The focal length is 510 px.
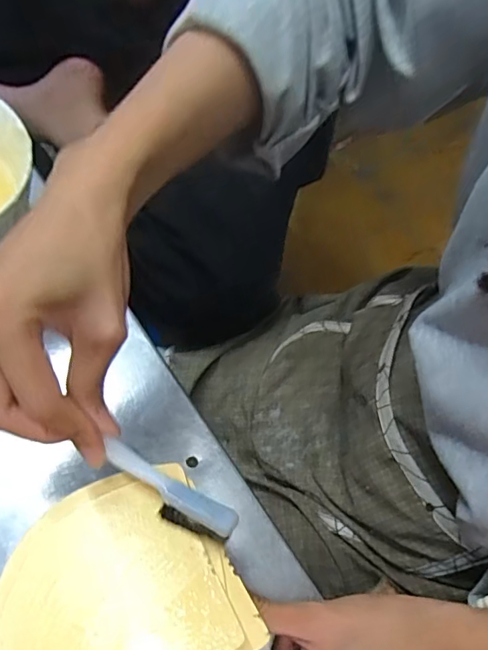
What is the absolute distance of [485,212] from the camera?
27.5 cm

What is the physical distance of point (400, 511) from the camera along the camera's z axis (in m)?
0.364

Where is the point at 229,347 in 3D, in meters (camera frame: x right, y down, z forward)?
(-0.018, 0.037, 0.570)

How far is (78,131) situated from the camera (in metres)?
0.789

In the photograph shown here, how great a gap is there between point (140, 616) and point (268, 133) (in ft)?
0.926

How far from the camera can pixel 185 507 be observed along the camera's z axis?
0.745 feet

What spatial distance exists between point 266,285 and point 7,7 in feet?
1.742

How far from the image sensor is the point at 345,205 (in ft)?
4.987

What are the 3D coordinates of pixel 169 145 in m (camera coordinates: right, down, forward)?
(-0.039, -0.079, 0.287)

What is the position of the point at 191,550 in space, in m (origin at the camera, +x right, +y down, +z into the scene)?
(-0.026, 0.114, 0.229)

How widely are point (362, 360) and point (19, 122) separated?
0.311 meters

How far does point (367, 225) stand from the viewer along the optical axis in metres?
1.563

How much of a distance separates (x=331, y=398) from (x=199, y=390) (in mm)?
152

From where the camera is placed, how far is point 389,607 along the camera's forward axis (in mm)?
233

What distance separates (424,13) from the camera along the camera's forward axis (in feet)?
0.977

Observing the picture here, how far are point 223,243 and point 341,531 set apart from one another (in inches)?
12.02

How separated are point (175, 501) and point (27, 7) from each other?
2.600 ft

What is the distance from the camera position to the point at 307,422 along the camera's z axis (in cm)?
49.4
